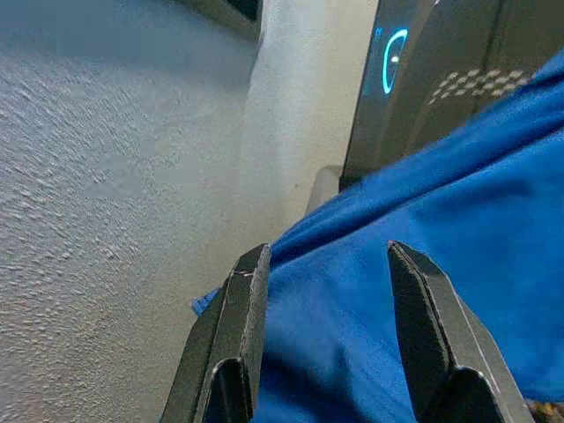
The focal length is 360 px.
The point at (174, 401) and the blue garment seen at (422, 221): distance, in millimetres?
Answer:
About 109mm
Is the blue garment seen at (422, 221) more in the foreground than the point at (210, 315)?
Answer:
No
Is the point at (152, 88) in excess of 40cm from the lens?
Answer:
No
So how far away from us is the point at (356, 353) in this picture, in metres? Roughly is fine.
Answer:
About 0.13m
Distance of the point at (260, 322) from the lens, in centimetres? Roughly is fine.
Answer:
About 9cm
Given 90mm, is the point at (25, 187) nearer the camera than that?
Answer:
No
